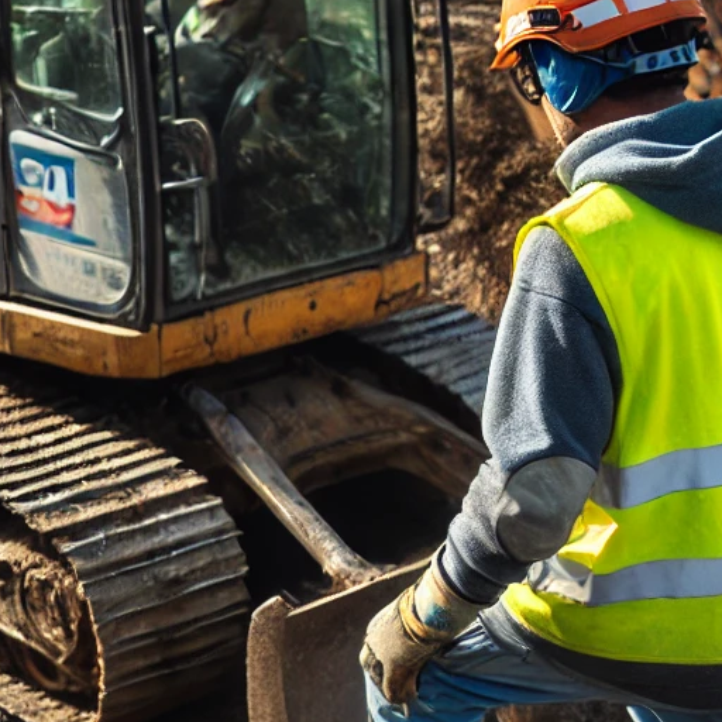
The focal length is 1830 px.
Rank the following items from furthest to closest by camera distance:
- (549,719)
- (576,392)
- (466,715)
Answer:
(549,719) > (466,715) > (576,392)

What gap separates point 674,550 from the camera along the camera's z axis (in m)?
3.17

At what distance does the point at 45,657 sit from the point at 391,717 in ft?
9.16

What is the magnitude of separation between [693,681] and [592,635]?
194mm

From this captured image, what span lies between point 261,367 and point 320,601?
1.69m

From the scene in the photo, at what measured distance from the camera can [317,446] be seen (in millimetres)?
6409

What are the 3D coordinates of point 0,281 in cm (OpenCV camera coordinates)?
(-123, -27, 626)

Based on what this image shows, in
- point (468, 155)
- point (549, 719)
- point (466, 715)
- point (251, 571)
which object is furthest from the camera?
point (468, 155)

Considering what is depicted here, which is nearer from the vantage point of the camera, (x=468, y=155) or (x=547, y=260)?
(x=547, y=260)

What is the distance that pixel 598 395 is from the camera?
302cm

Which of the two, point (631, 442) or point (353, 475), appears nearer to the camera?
point (631, 442)

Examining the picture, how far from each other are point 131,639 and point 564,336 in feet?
9.89

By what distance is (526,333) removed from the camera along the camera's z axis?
3.03 m

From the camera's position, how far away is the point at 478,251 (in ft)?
33.8

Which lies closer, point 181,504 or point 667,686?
point 667,686

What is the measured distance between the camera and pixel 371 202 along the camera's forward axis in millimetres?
6401

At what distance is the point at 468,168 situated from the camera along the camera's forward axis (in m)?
10.9

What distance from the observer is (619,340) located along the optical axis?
305cm

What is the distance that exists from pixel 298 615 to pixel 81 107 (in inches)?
73.9

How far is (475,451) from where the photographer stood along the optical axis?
21.1ft

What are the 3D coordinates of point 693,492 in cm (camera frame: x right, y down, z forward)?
(57, 23, 316)

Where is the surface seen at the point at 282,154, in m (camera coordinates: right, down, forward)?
(-0.26, -0.69, 6.14)

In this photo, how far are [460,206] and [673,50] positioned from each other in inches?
290
